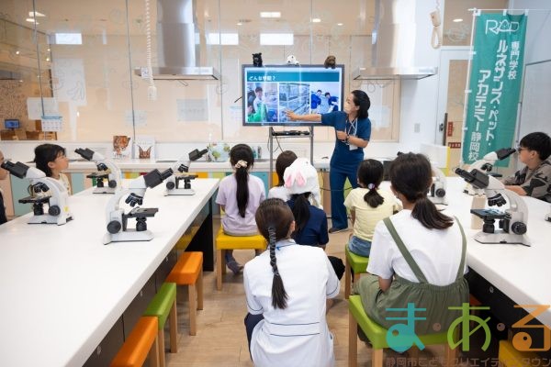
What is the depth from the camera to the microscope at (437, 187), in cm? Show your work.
Edges: (434, 165), (435, 204)
True size parallel to the image plane ≈ 25.5 cm
Size in pixels = sqrt((435 - 434)^2 + (204 - 165)^2) = 39 px
Focal length ≈ 400 px
Distance from the camera = focal length * true size / size in pixels = 400 * 25.5 / 39 = 261.5 cm
